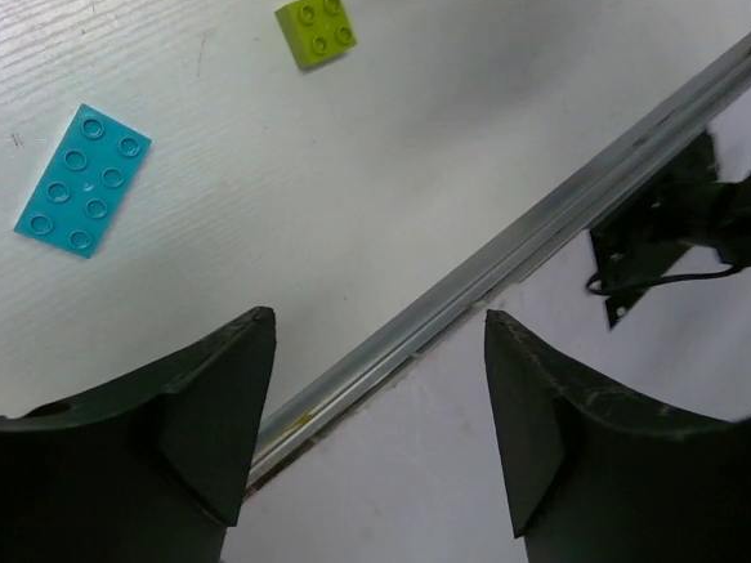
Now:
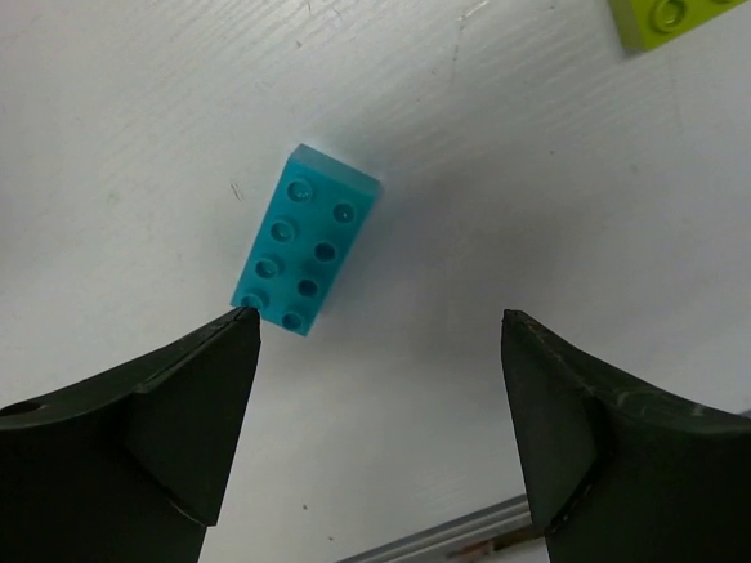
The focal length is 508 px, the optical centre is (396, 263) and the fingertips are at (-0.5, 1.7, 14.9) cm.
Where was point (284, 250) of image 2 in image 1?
[73, 178]
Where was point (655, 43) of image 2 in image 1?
[314, 60]
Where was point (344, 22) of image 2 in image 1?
[120, 24]
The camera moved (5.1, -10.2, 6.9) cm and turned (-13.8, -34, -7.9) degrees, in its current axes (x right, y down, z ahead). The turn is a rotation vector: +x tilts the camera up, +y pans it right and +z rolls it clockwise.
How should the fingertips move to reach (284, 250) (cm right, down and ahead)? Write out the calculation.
Same point in image 1: (73, 178)
Lens distortion: small
Corrected for the turn = (73, 178) rotated by (13.8, 34, 7.9) degrees = (422, 45)
Shift in y = 45 − 250 = -205 px
Pixels from centre = 45 − 263 = -218 px
Depth = (focal length × move down − pixels from centre × move ahead) / shift = (508 × (-10.2) − (-218) × 6.9) / (-205) = (-5181.6 − (-1504.2)) / (-205) = -3677.4 / (-205) = 17.9 cm
Right of the camera = (x − centre x) × depth / focal length = (284 − 396) × 17.9 / 508 = -3.9 cm
Down from the camera = (y − centre y) × depth / focal length = (250 − 263) × 17.9 / 508 = -0.5 cm
Offset = (right, down, depth) − fingertips = (-3.9, -0.5, 17.9) − (-0.5, 1.7, 14.9) = (-3.4, -2.2, 3.0) cm
Is that point where the fingertips would close? no
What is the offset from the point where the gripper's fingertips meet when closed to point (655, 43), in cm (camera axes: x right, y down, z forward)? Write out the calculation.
Same point in image 1: (314, 60)
Lens distortion: small
Corrected for the turn = (314, 60) rotated by (13.8, 34, 7.9) degrees = (694, -127)
Shift in y = -127 − 43 = -170 px
Pixels from centre = -127 − 263 = -390 px
Depth = (focal length × move down − pixels from centre × move ahead) / shift = (508 × (-10.2) − (-390) × 6.9) / (-170) = (-5181.6 − (-2691)) / (-170) = -2490.6 / (-170) = 14.7 cm
Right of the camera ≈ 7.7 cm
Down from the camera ≈ -6.4 cm
Offset = (right, down, depth) − fingertips = (7.7, -6.4, 14.7) − (-0.5, 1.7, 14.9) = (8.2, -8.1, -0.2) cm
Is that point where the fingertips would close? no
